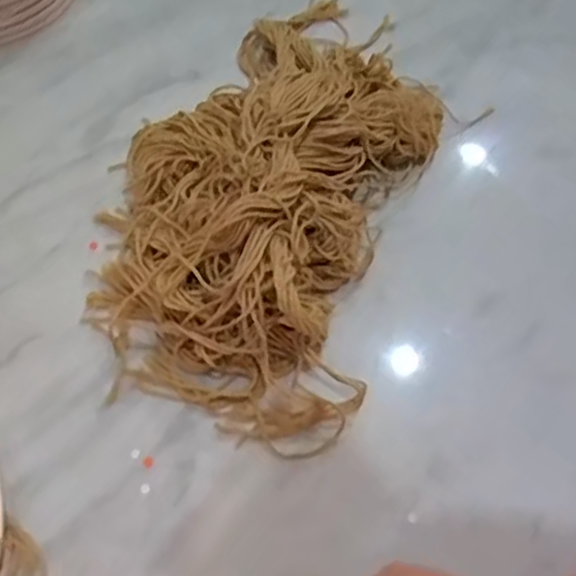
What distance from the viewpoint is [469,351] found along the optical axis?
39.7cm

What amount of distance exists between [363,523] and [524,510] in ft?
0.268

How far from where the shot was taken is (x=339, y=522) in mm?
350

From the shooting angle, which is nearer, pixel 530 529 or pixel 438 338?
pixel 530 529

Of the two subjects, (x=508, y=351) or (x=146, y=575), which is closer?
(x=146, y=575)

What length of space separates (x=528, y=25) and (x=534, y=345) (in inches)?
11.84

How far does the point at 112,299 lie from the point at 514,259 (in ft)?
0.812

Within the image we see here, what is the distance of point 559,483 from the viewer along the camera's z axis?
0.352m

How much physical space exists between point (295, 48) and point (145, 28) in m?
0.132

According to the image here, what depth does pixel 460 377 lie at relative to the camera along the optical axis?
0.389 meters

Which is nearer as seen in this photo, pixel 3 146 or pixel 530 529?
pixel 530 529

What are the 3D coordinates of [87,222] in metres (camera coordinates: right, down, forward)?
(-0.123, -0.041, 0.422)

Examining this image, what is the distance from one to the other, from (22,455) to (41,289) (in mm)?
94

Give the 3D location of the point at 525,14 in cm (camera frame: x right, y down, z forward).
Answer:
(19.8, -22.9, 54.7)

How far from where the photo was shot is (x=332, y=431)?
14.38 inches

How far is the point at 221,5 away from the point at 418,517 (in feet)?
1.322

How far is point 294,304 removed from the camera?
32.7 cm

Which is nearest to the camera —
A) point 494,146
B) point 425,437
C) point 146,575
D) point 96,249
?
point 146,575

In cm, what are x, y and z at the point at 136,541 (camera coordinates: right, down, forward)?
(-7.3, 12.2, 34.3)

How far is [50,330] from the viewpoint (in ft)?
1.274

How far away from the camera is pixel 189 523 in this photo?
347 millimetres

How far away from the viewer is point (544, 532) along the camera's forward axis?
34.3 cm

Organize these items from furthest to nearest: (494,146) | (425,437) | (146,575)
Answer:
(494,146), (425,437), (146,575)
